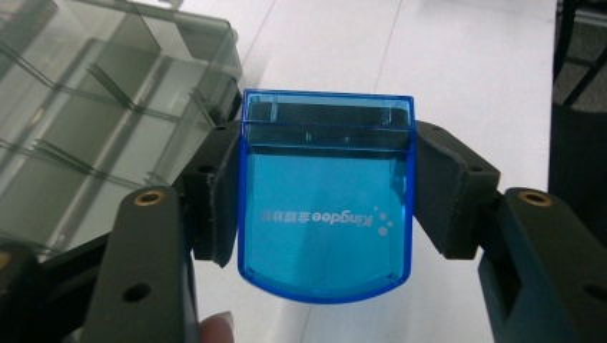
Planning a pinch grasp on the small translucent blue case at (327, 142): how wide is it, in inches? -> 2.1 inches
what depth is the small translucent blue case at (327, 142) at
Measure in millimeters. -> 97 millimeters
